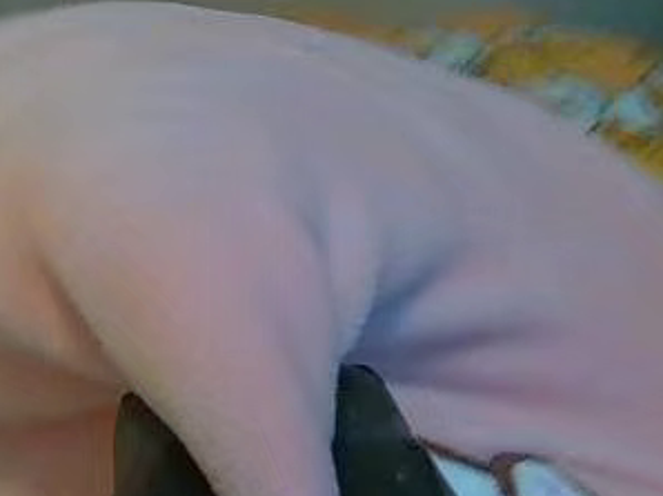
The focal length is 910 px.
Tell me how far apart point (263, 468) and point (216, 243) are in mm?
23

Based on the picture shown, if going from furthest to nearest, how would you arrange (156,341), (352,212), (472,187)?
(472,187) → (352,212) → (156,341)

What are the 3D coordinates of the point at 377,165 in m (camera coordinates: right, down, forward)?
(0.006, -0.011, 0.121)

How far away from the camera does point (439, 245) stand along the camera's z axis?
12.0cm

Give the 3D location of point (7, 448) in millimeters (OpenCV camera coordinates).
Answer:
(-43, 27, 115)

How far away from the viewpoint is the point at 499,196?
0.14 metres

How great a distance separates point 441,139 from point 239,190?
67mm

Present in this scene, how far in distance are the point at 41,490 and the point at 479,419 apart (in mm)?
58

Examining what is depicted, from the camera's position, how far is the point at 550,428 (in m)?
0.12

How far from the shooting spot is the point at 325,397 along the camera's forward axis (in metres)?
0.07

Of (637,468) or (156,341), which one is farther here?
(637,468)

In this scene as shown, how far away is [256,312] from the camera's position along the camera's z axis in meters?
0.07

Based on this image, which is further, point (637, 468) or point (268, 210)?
point (637, 468)

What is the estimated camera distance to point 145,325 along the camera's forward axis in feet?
0.24

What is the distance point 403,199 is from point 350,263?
26 mm

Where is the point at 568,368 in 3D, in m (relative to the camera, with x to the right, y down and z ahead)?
(0.032, 0.017, 0.130)

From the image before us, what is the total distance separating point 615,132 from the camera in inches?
36.19

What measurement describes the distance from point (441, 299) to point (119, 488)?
0.199 ft

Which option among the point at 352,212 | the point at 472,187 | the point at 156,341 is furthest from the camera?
the point at 472,187

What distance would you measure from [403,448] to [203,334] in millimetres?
18

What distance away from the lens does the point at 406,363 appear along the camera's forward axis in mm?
114

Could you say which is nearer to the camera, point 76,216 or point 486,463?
point 76,216

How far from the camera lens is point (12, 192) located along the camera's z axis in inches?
3.93
